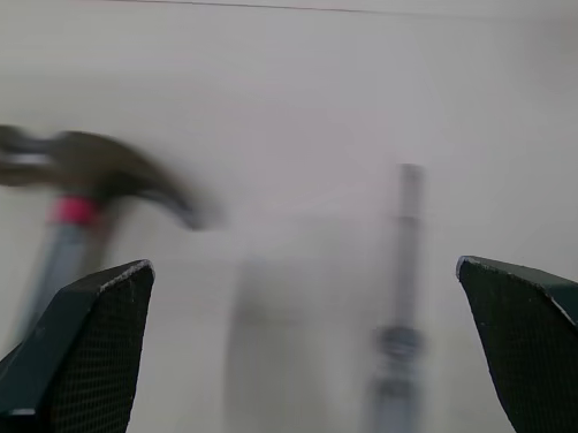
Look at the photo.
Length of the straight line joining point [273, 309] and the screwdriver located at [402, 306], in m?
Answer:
Roughly 0.036 meters in a straight line.
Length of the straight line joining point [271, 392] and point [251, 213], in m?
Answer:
Roughly 0.052 meters in a straight line.
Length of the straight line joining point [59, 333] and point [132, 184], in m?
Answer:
Roughly 0.075 meters in a straight line.
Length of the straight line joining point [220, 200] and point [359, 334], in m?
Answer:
Roughly 0.056 meters in a straight line.
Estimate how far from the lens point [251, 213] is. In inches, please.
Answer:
Roughly 5.4 inches from the viewpoint.
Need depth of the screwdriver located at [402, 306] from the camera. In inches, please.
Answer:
It's about 4.9 inches away.
